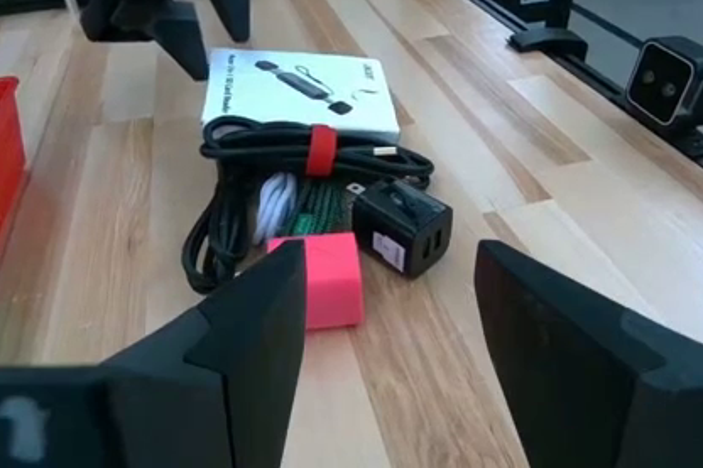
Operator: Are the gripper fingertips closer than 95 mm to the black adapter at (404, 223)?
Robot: No
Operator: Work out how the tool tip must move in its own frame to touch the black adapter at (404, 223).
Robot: Right by 16 mm, down by 52 mm, forward by 130 mm
